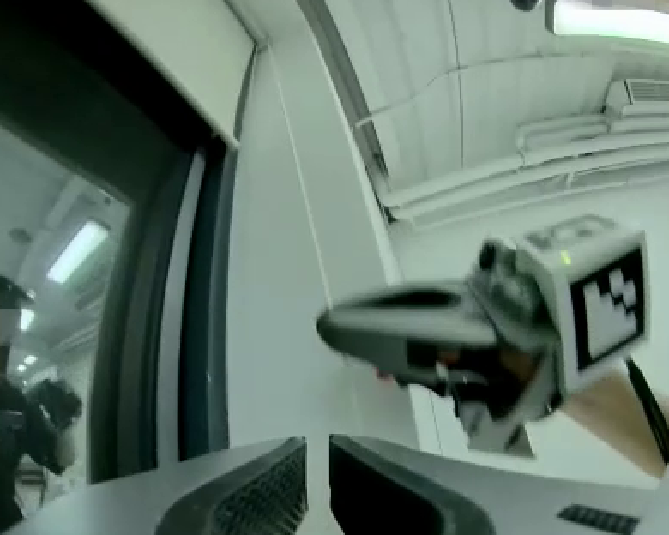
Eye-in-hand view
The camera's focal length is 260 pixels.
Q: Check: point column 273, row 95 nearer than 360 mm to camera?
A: nope
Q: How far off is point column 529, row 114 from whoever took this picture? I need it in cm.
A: 166.1
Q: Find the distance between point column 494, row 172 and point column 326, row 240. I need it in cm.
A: 185.3
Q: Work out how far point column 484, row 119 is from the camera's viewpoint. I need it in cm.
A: 172.4
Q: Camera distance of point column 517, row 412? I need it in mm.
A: 113
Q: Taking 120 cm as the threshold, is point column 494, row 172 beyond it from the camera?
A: yep
